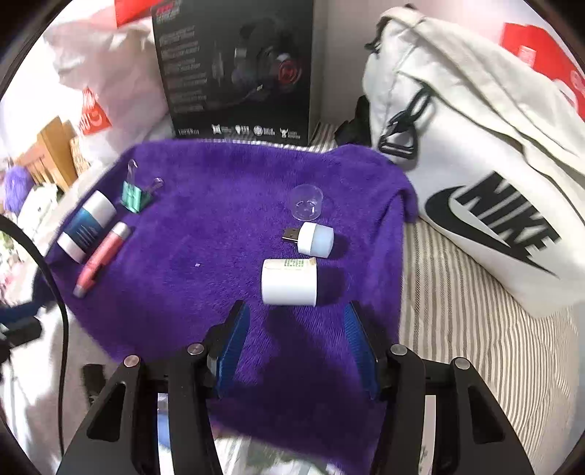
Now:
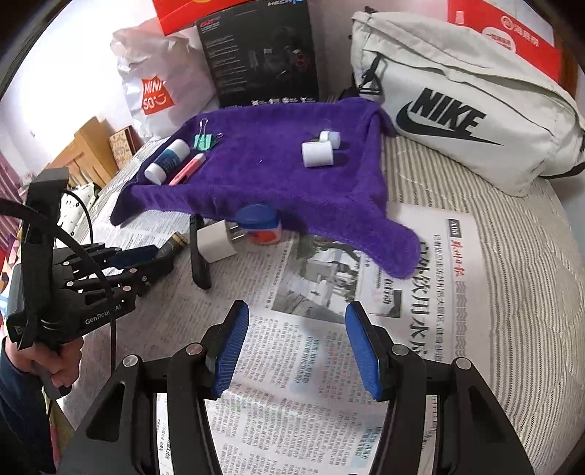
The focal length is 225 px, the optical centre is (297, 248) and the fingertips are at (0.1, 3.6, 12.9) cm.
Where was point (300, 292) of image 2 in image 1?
out of view
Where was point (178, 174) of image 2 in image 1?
[93, 259]
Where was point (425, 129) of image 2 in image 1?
[469, 231]
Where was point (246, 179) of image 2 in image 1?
[173, 301]
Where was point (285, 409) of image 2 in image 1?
out of view
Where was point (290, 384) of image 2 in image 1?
out of view
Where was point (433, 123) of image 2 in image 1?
[483, 227]
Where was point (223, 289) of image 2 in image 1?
out of view
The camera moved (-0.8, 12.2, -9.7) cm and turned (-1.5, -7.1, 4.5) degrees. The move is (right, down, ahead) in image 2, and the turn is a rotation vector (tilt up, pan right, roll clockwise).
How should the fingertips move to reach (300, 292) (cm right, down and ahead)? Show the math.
Match in image 1: out of view, so can't triangulate
Estimated depth ≈ 17.0 cm
Right of the camera = (x - centre x) * depth / focal length = (300 - 297) * 17.0 / 225 = 0.2 cm
Down from the camera = (y - centre y) * depth / focal length = (292 - 248) * 17.0 / 225 = 3.3 cm
Offset = (right, down, depth) - fingertips = (0.2, 3.3, 17.0) - (0.1, 3.6, 12.9) = (0.1, -0.3, 4.1) cm
If I closed now, would that point be between the fingertips? no
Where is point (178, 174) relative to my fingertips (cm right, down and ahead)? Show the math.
Match in image 1: (93, 259)
Lens distortion: too large to triangulate
Estimated depth ≈ 26.6 cm
Right of the camera ≈ -16.2 cm
Down from the camera ≈ -10.2 cm
Offset = (right, down, depth) - fingertips = (-16.2, -10.2, 26.6) - (0.1, 3.6, 12.9) = (-16.3, -13.8, 13.7) cm
If I closed now, would that point be between the fingertips? no
